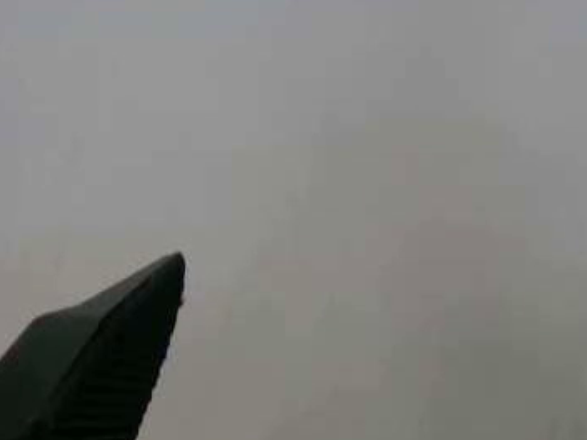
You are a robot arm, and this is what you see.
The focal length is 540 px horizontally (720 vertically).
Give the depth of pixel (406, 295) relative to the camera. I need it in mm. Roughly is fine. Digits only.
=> 458
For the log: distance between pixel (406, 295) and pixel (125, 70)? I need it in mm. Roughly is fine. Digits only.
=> 270
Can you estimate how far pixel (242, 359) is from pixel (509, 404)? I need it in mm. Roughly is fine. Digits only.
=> 238
